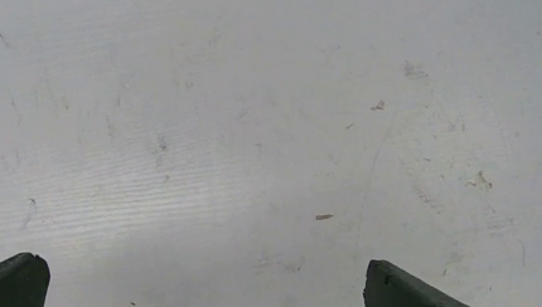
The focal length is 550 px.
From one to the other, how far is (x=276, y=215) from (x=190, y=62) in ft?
0.41

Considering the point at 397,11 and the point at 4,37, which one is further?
the point at 397,11

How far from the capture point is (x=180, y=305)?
0.37 m

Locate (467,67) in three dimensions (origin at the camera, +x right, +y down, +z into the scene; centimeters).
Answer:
(14.7, -6.4, 43.6)

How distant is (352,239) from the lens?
399mm

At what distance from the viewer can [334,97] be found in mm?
411

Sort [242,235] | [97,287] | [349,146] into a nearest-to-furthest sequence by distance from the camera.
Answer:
[97,287] → [242,235] → [349,146]

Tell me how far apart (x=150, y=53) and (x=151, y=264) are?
14.9cm

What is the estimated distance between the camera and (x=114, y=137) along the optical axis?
37.4 cm

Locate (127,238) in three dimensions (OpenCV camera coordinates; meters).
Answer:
(-0.099, 0.059, 0.366)

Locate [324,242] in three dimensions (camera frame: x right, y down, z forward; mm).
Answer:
(38, 64, 394)

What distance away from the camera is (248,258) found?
38.2cm

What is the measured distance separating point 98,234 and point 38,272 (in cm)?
23.4

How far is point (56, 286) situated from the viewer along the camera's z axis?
35.2cm

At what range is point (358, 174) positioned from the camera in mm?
407

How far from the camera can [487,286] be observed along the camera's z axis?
0.41 metres

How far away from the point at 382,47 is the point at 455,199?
0.13 metres

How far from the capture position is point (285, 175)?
0.40 metres

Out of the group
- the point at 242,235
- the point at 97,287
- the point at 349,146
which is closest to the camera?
the point at 97,287

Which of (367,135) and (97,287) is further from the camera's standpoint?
(367,135)

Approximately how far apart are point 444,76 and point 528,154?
0.09 meters

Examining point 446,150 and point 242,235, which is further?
point 446,150

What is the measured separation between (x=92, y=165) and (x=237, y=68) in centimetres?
12.4
